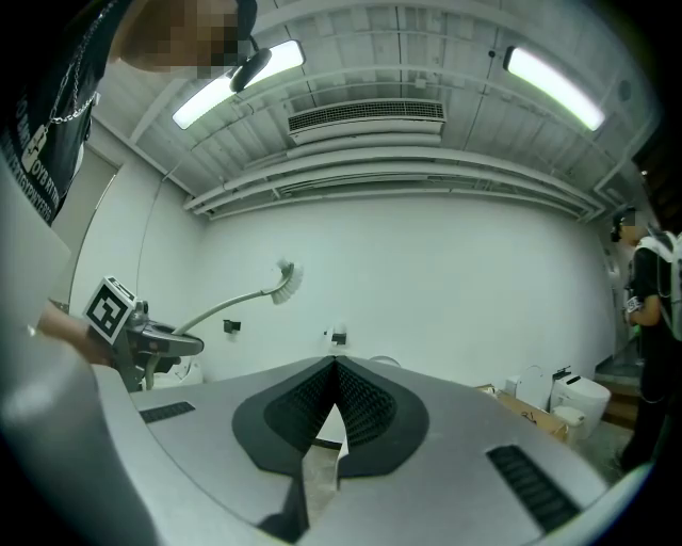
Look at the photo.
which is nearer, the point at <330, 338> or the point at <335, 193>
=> point at <330, 338>
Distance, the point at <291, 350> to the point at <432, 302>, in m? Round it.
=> 1.3
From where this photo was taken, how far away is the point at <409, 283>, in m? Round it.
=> 1.3
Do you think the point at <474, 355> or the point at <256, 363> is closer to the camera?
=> point at <474, 355>
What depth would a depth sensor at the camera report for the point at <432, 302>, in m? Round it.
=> 1.2
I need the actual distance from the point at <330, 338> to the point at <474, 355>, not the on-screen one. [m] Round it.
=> 1.2
